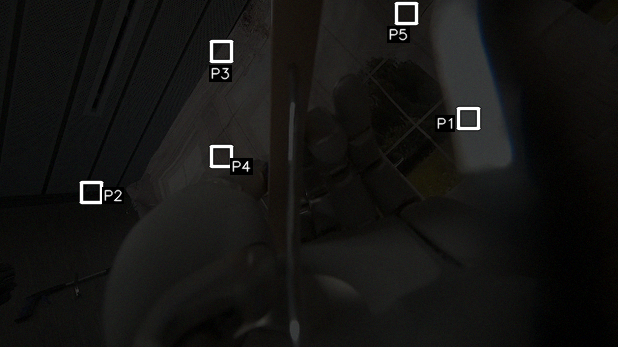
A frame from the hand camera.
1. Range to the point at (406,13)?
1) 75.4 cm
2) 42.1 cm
2)
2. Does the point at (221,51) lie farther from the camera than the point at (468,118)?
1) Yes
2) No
1)
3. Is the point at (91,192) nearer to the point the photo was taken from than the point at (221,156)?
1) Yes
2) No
2)
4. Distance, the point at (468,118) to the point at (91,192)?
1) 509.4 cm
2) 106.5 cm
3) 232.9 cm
3)
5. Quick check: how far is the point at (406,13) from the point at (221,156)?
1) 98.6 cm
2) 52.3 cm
2)
